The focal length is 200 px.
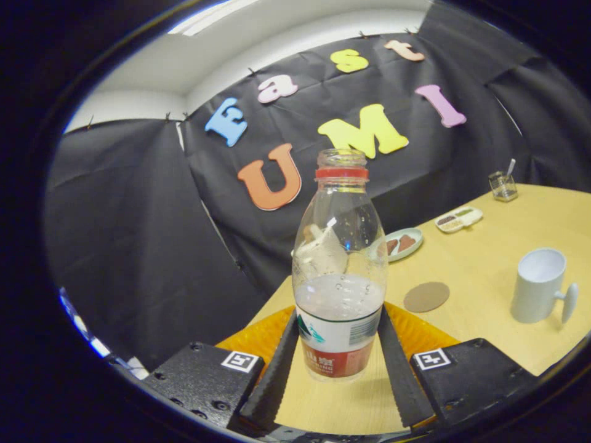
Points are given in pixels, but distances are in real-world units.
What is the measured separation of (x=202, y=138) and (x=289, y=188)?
752 millimetres

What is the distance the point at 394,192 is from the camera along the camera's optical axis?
0.783 meters

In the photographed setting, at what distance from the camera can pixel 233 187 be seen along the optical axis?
3.371ft

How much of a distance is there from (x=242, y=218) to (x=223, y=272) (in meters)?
0.342

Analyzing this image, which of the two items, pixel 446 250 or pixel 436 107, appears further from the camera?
pixel 436 107

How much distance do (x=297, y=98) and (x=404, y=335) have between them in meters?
1.123

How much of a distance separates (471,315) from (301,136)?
987 mm

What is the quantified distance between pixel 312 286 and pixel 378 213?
80.8 cm

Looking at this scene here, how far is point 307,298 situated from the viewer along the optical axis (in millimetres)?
101

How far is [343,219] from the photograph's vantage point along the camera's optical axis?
0.319 feet

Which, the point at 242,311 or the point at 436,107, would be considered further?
the point at 242,311

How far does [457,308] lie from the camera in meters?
0.214

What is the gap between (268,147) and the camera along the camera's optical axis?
939mm

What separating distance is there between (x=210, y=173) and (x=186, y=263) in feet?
1.895

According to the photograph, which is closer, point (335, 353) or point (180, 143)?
point (335, 353)

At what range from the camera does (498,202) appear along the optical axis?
454 mm

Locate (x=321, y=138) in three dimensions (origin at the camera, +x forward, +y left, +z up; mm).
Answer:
(853, -106, 451)

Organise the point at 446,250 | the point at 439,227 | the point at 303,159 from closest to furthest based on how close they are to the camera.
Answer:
the point at 446,250
the point at 439,227
the point at 303,159

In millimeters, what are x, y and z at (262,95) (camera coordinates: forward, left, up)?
(910, 240, 824)

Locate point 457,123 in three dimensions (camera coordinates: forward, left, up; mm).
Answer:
(603, -751, 573)

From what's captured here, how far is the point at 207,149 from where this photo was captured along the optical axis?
1.069 m

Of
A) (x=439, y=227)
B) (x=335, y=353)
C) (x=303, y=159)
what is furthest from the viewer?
(x=303, y=159)

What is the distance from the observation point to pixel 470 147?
1.997 ft
